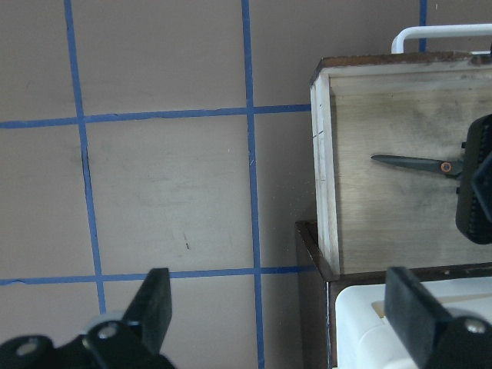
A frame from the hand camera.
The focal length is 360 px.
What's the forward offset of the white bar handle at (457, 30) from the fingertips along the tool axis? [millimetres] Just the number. 239
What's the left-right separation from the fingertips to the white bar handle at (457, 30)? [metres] right 0.188
